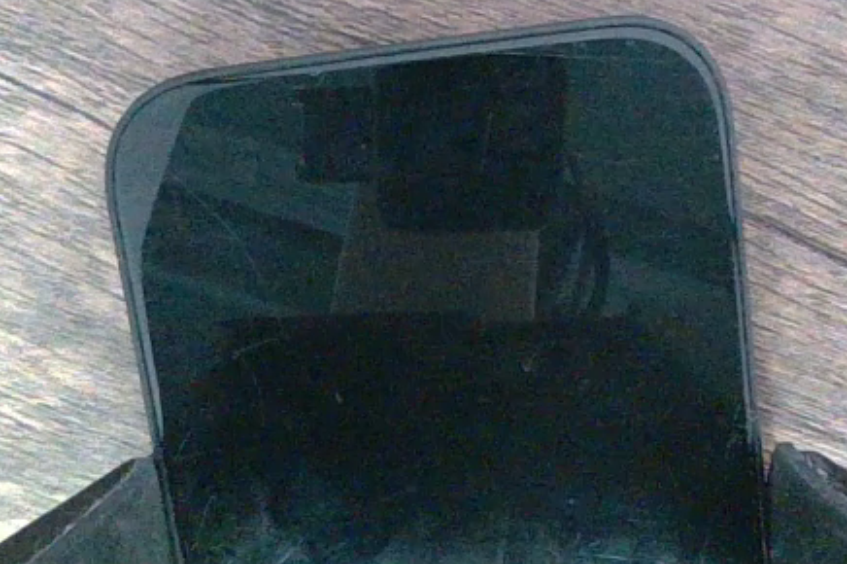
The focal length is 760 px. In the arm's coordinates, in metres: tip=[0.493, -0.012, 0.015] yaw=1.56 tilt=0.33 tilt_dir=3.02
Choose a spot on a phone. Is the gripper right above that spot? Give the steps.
Phone: at (434, 275)
Where the gripper would land: (475, 500)
Offset right in the picture ≈ -0.004 m
Offset up in the picture ≈ 0.028 m
Picture right, in the arm's axes = (cos(yaw), sin(yaw)) = (cos(1.56), sin(1.56)) = (0.011, 1.000)
Picture up, in the arm's axes = (-sin(yaw), cos(yaw)) = (-1.000, 0.011)
Move = offset right × picture right + offset up × picture up = -0.004 × (0.011, 1.000) + 0.028 × (-1.000, 0.011) = (-0.028, -0.004) m
Target = tip + move = (0.493, -0.012) + (-0.028, -0.004) = (0.465, -0.016) m
Distance to move = √((-0.028)² + (-0.004)²) = 0.028 m
Lined up (within 0.02 m)? 0.028 ≥ 0.02, so no
